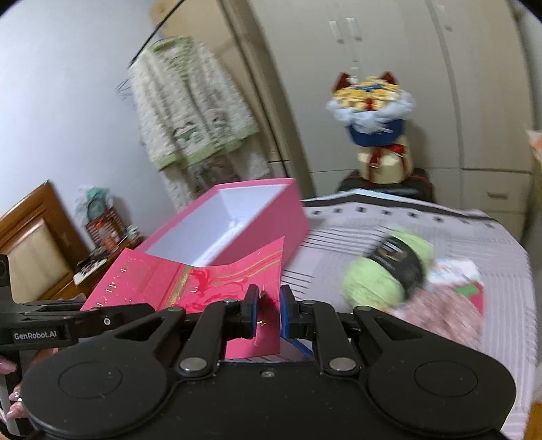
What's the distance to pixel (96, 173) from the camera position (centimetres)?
127.1 centimetres
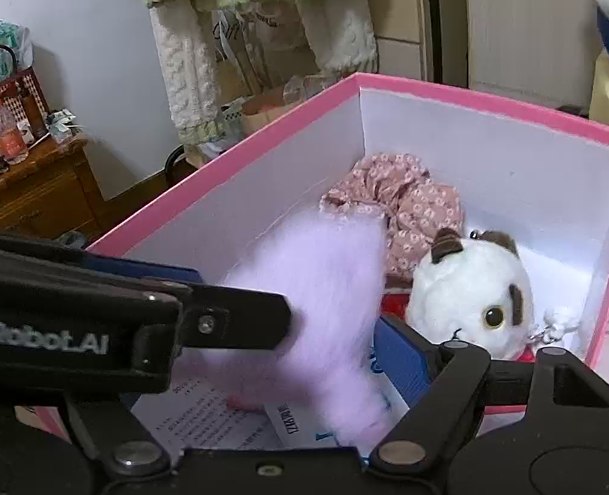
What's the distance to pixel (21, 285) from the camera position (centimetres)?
6.4 centimetres
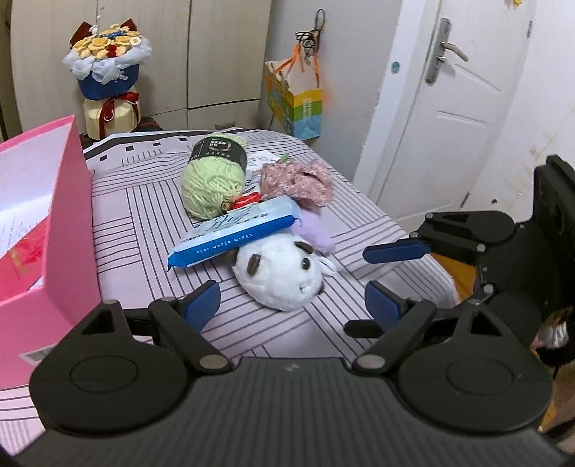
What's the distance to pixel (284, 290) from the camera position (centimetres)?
20.2 centimetres
